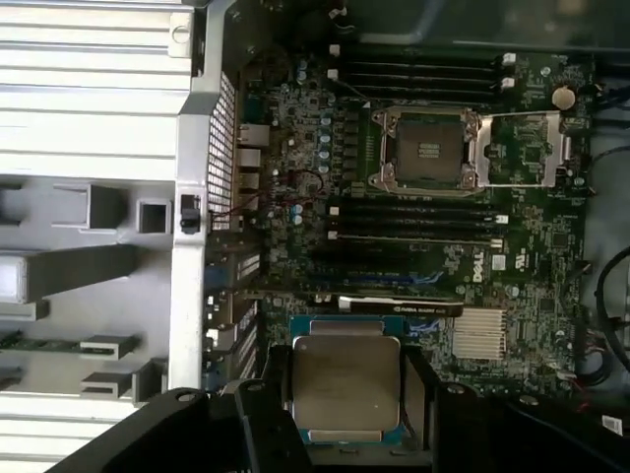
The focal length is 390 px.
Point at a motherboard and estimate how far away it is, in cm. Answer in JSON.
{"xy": [423, 194], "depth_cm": 34.2}
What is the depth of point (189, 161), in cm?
19.5
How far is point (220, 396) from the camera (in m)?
0.11
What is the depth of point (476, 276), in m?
0.35
